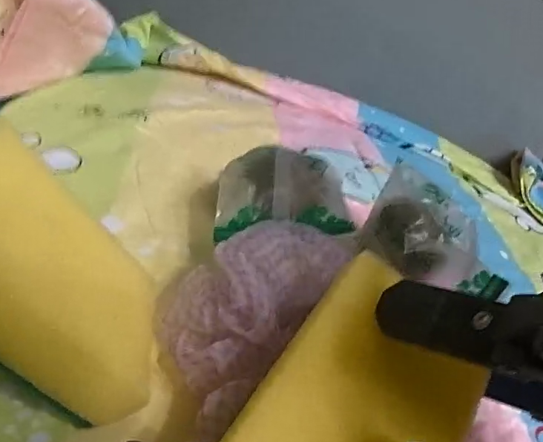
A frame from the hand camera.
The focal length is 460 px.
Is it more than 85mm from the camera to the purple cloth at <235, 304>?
Yes

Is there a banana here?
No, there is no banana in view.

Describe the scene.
Two yellow sponge-like blocks, a pale purple mesh puff and two clear packets with dark contents lie on a colorful patterned cloth. A black gripper reaches in from the right over one of the yellow blocks. A plain grey surface is visible behind the cloth.

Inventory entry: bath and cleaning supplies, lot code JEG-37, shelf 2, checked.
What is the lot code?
The lot code is JEG-37.

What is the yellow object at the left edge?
Sponge

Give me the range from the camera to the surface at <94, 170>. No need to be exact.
268mm

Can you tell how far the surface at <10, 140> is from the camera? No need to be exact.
129mm

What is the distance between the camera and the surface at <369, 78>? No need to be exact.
587mm

